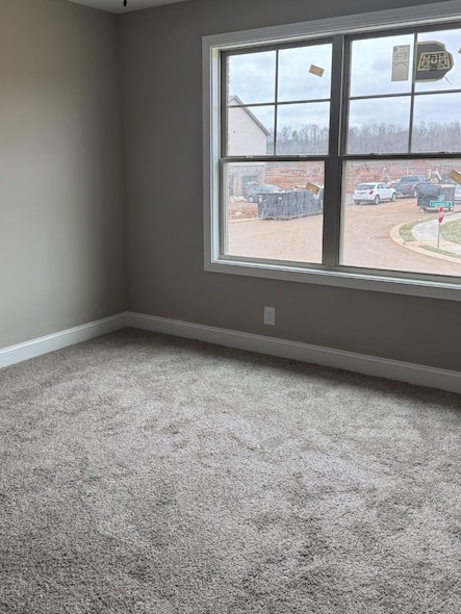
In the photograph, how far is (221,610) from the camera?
1924 mm

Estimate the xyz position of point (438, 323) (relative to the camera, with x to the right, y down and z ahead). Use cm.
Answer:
(130, 10, 366)

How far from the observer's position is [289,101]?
3975 mm

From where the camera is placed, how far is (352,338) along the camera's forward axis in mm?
3995

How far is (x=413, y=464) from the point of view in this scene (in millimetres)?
2820

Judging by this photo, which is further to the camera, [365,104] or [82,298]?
[82,298]

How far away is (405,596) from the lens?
2006mm

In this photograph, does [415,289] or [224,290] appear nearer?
[415,289]

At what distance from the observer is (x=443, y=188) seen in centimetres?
356

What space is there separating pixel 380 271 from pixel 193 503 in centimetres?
210

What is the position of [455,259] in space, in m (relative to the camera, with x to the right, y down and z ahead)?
(1.39, -0.30, 3.62)

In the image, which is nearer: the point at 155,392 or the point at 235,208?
the point at 155,392

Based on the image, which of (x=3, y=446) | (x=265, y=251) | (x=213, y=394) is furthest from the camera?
(x=265, y=251)

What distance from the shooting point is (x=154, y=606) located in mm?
1931

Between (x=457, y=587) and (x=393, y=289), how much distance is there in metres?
2.02

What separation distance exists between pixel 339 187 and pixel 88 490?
2.48 metres

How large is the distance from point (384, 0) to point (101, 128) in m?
2.32

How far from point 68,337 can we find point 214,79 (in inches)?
90.1

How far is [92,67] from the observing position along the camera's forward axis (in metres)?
4.39

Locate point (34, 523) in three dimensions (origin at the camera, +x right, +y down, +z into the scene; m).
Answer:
(-0.79, 0.87, 2.33)

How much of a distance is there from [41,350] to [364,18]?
126 inches

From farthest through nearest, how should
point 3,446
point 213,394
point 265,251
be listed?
point 265,251, point 213,394, point 3,446

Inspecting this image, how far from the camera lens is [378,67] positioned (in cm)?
361
